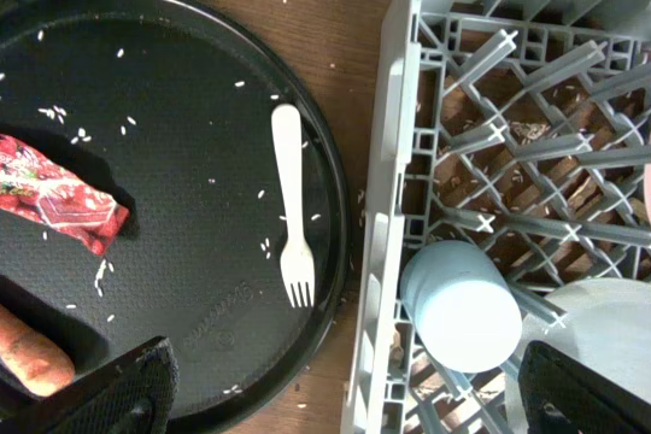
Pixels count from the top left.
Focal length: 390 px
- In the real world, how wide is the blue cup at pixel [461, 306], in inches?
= 2.3
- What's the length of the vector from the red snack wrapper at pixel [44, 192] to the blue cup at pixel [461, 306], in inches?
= 12.4
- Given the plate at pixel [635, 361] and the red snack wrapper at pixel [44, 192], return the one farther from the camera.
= red snack wrapper
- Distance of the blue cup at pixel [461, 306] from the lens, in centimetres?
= 22.0
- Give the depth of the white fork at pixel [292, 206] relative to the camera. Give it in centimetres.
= 30.7
